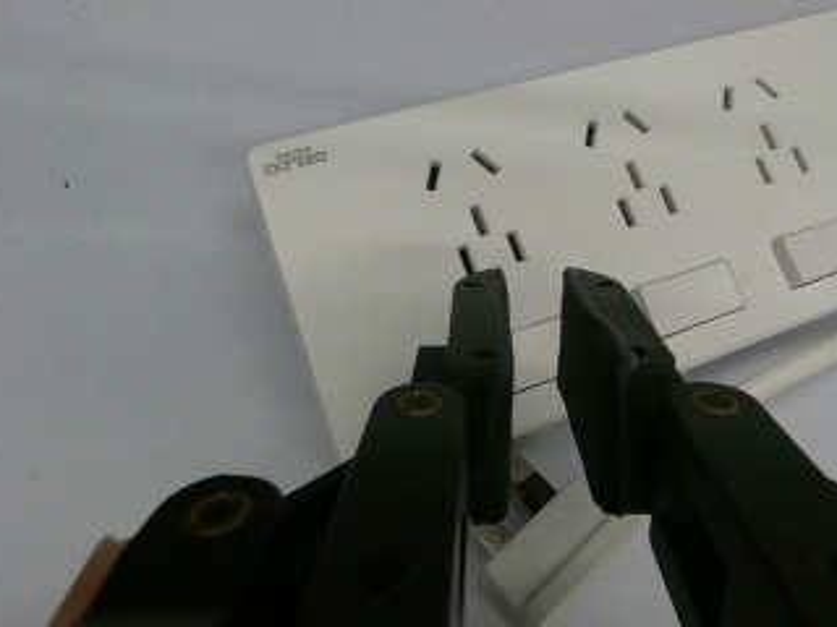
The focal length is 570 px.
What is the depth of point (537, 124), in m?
0.147
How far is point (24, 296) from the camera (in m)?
0.141
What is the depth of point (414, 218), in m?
0.136
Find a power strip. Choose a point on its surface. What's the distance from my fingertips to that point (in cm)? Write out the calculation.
Where the fingertips would meet: at (542, 351), depth ≈ 11.4 cm
Power strip: at (765, 171), depth ≈ 15.4 cm
Ahead = object depth - fingertip depth = 15.4 - 11.4 = 4.0 cm
Right of the fingertips ≈ 6.4 cm
Down from the fingertips ≈ -4.6 cm
Distance = √(ahead² + right² + down²) = √(4.0² + 6.4² + (-4.6)²) = 8.8 cm
